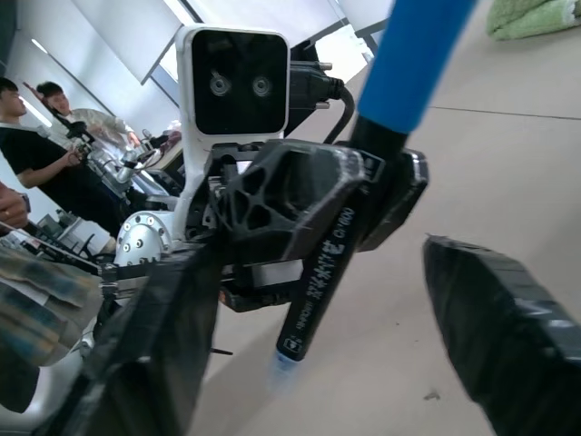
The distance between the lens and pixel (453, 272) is 3in.
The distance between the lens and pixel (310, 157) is 3in.
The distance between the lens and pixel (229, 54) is 6in.
